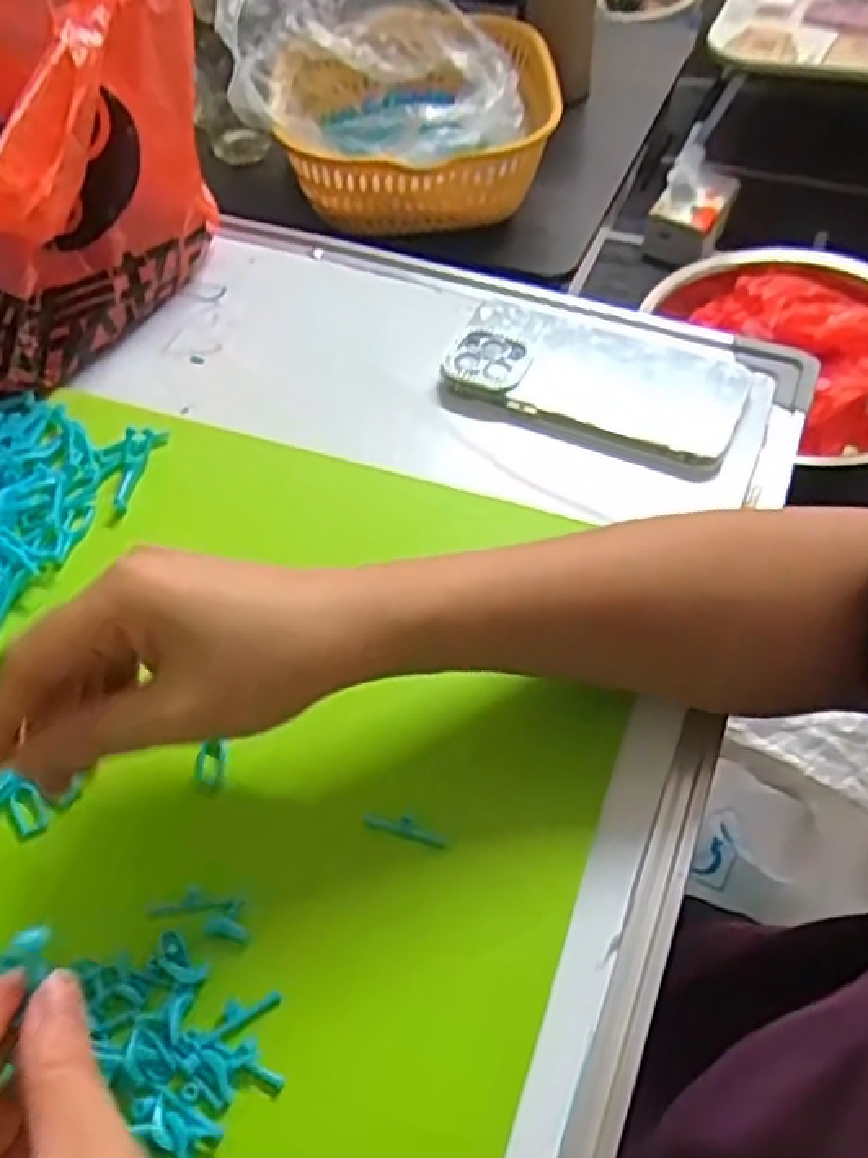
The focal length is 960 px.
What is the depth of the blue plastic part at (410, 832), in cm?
38.1
